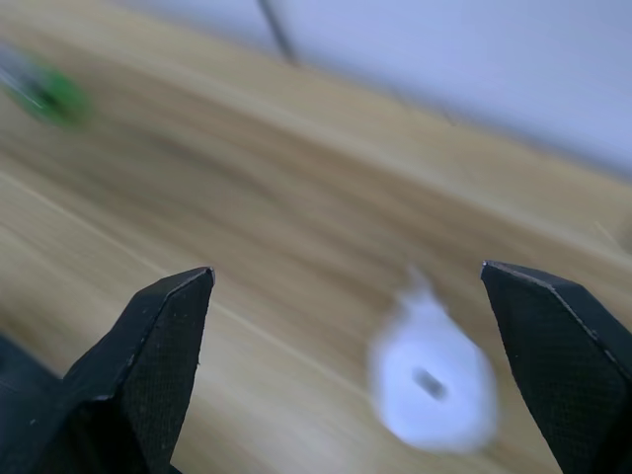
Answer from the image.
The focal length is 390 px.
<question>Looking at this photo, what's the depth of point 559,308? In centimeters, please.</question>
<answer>7.2 centimeters</answer>
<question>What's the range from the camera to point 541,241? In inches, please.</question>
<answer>9.4 inches</answer>
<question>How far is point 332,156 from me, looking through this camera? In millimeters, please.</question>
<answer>276 millimeters</answer>
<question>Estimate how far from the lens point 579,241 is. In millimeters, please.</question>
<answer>237 millimeters</answer>
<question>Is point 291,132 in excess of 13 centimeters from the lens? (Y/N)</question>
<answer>Y</answer>
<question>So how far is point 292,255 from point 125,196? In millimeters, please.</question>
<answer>140 millimeters</answer>
